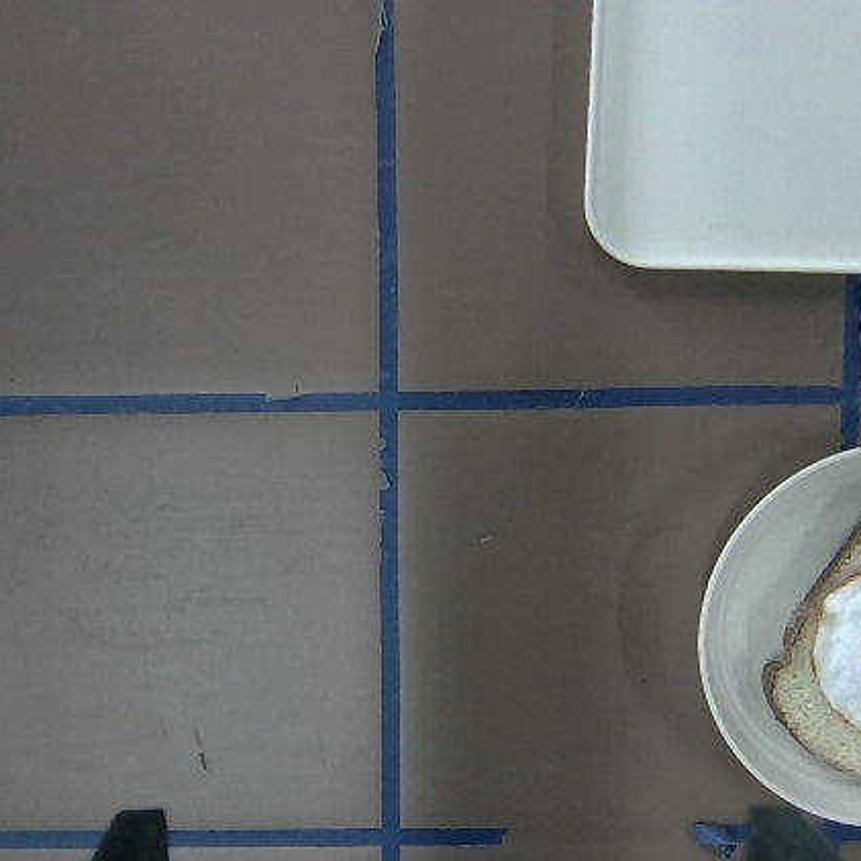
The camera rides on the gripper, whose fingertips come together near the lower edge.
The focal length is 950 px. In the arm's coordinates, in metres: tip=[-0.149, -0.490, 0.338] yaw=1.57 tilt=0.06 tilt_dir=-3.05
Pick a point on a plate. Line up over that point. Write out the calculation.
Plate: pixel (745, 613)
Where the gripper would land: (407, 564)
Gap right in the image ≈ 0.176 m
Gap up in the image ≈ -0.029 m
Image right, in the arm's axes = (cos(yaw), sin(yaw)) = (cos(1.57), sin(1.57)) = (0.001, 1.000)
Image up, in the arm's axes = (-sin(yaw), cos(yaw)) = (-1.000, 0.001)
Move = gap right × image right + gap up × image up = 0.176 × (0.001, 1.000) + (-0.029) × (-1.000, 0.001) = (0.029, 0.176) m
New position = tip + move = (-0.149, -0.490) + (0.029, 0.176) = (-0.120, -0.314) m
Distance to move = √(0.029² + 0.176²) = 0.178 m
Lined up to begin with (within 0.02 m)? 0.178 ≥ 0.02, so no
